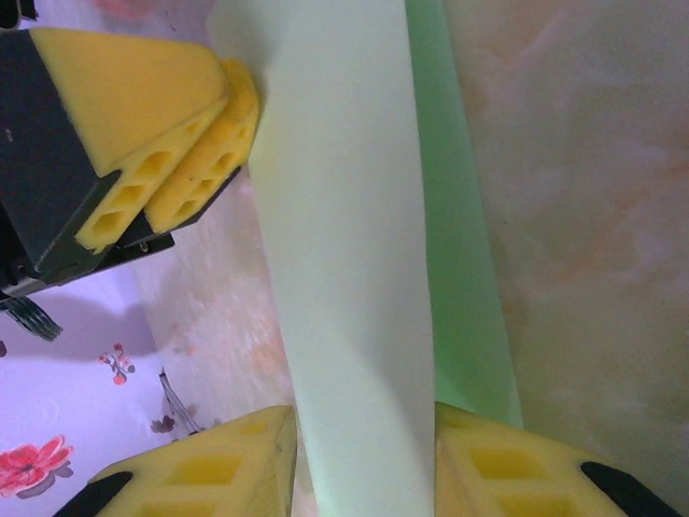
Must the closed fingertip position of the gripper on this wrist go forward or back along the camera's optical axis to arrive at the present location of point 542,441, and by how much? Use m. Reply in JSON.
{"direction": "back", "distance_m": 0.022}

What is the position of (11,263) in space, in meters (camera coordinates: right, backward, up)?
(-0.095, -0.117, -0.001)

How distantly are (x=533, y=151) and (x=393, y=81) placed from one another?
0.031 m

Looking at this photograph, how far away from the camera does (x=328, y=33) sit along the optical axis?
92 millimetres

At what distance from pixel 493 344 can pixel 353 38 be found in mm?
69

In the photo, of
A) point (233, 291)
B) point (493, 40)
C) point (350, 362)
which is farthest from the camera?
point (233, 291)

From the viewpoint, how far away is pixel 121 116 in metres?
0.096

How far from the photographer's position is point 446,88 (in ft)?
0.246

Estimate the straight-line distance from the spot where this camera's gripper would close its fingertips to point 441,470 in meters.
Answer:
0.028

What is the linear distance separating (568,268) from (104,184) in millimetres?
99

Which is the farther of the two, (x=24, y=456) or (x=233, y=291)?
(x=24, y=456)

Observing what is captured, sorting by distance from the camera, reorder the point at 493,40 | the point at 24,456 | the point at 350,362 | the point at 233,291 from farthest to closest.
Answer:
1. the point at 24,456
2. the point at 233,291
3. the point at 350,362
4. the point at 493,40

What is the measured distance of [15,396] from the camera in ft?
2.011

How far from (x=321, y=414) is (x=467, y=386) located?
73 mm

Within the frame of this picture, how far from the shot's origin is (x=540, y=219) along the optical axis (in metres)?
0.068

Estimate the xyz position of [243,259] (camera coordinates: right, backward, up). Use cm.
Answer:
(-4.7, -19.0, 0.0)

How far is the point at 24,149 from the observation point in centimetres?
9.8

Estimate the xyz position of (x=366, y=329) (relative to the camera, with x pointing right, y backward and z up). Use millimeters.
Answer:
(5, -112, -19)

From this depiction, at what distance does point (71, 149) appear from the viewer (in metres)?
0.094

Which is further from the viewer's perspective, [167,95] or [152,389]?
[152,389]

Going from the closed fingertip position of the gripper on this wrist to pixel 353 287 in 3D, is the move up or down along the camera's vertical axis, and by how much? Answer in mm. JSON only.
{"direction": "up", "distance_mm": 29}

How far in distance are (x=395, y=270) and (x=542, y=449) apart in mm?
46

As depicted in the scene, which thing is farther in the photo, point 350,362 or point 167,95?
point 350,362

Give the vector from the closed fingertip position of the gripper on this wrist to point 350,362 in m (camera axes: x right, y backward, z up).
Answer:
(-0.001, -0.031, 0.006)

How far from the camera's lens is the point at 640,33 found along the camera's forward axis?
1.98 inches

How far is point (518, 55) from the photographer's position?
0.207ft

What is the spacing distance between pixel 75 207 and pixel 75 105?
2.3 cm
